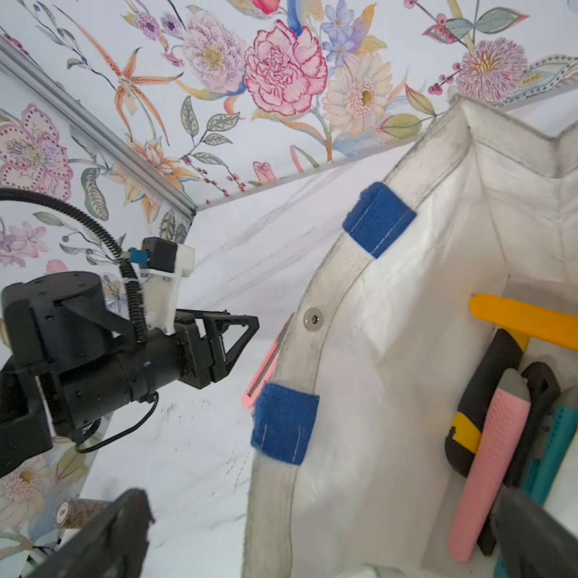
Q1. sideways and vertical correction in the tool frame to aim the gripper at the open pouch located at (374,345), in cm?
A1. right 3.8; down 5.5

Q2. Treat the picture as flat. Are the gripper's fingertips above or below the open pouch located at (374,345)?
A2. below

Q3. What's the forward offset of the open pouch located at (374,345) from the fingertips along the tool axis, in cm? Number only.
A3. 16.7

